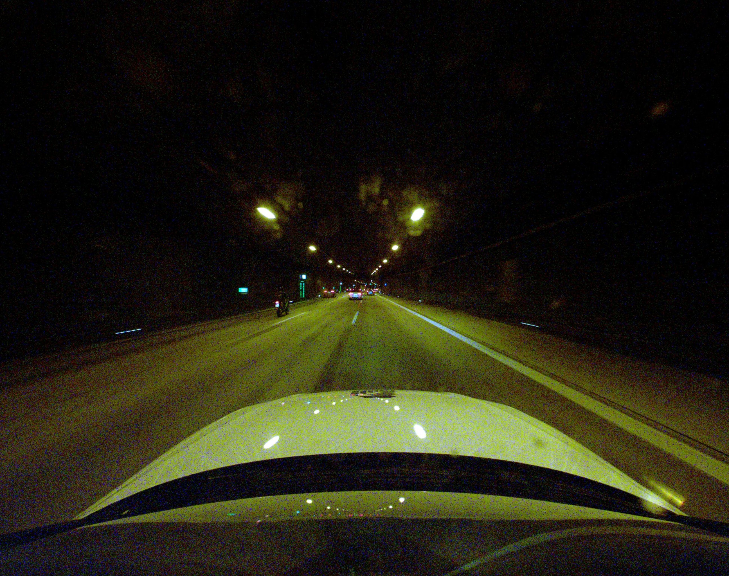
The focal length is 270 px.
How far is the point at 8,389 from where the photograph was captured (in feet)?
14.5

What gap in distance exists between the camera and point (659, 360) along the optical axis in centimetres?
530

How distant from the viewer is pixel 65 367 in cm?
571

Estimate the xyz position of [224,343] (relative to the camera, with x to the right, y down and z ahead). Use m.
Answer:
(-4.26, 1.66, 7.99)

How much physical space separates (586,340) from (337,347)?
21.4 ft

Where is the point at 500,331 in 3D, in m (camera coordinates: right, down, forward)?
(4.52, 1.55, 9.40)

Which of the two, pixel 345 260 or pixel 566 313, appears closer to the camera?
pixel 566 313

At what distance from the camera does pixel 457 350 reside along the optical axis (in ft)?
22.1

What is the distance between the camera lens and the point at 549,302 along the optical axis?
1010 centimetres

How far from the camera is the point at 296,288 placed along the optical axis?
120 ft

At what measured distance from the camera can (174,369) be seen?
544 cm

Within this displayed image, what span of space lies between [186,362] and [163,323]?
26.4 ft

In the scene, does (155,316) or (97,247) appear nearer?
(97,247)

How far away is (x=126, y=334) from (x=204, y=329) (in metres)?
2.36

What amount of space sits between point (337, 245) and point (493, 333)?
52.2ft

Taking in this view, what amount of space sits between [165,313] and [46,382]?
8.73 meters

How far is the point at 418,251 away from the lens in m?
24.8

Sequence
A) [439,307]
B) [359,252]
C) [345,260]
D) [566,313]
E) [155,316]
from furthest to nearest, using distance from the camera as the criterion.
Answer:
[345,260], [359,252], [439,307], [155,316], [566,313]

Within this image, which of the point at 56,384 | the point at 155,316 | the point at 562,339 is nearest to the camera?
the point at 56,384

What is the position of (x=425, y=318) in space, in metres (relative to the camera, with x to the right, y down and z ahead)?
(2.85, 1.62, 13.86)

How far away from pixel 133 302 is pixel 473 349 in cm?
1273

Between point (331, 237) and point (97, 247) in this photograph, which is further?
point (331, 237)

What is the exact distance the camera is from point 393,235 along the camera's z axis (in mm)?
19816
